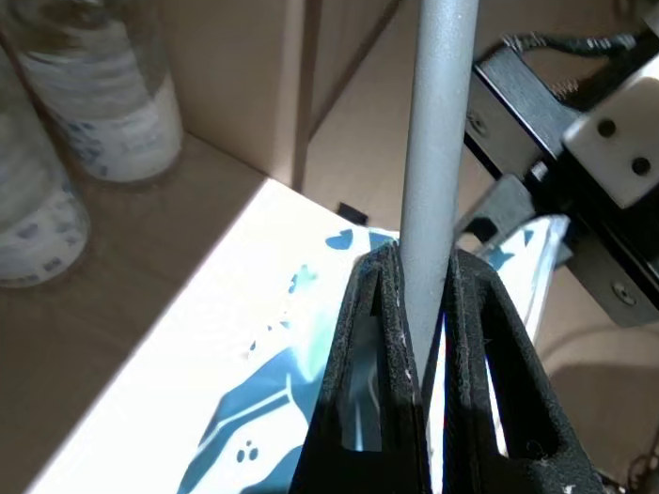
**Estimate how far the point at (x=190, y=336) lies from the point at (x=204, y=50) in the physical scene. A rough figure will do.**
16 centimeters

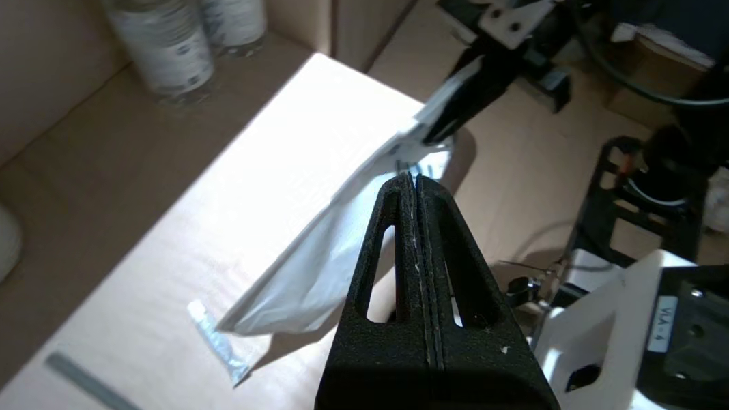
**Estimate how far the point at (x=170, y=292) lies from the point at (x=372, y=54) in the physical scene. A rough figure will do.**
125 centimeters

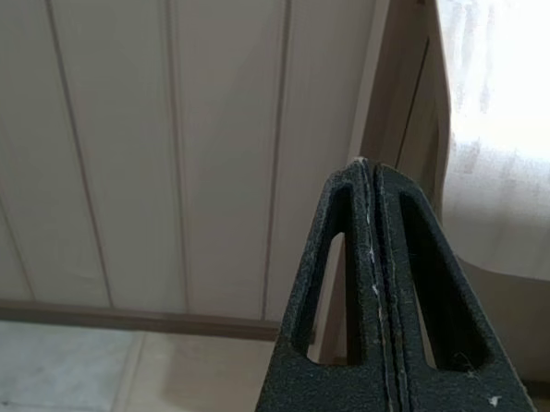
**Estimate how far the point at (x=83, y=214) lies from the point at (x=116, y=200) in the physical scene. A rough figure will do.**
7 centimeters

